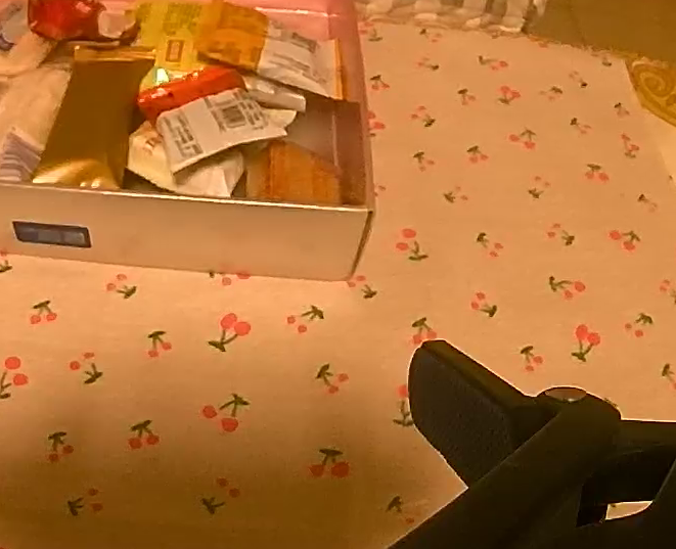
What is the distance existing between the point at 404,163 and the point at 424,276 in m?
0.069

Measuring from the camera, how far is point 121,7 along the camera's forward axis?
1.360ft

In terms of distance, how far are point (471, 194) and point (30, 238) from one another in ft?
0.674

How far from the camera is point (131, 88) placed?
0.333 m

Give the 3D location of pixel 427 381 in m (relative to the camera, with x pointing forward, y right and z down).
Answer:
(0.128, 0.016, 0.018)

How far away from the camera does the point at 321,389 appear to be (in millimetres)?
293

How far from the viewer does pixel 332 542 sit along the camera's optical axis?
0.842ft

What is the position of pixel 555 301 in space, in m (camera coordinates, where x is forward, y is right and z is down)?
(0.334, 0.098, 0.014)

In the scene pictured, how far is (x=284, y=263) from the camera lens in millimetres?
312

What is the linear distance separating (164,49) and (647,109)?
29.2 centimetres

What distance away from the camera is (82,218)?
0.938 feet

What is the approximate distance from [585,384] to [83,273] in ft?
0.710

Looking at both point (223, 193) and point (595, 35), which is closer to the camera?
point (223, 193)

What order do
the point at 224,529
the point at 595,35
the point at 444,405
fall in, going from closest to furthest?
the point at 444,405, the point at 224,529, the point at 595,35

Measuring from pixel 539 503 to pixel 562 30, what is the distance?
110.0cm

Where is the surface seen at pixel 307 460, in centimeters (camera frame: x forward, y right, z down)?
(27.4, -1.0, 6.8)

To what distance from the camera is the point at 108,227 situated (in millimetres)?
291

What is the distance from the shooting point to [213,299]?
0.309 metres

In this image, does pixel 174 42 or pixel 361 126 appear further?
pixel 174 42

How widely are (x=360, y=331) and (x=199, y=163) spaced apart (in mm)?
97

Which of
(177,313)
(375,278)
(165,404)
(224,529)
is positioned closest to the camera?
(224,529)

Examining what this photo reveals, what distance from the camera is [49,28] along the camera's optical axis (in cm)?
34.7

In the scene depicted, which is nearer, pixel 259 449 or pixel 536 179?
pixel 259 449
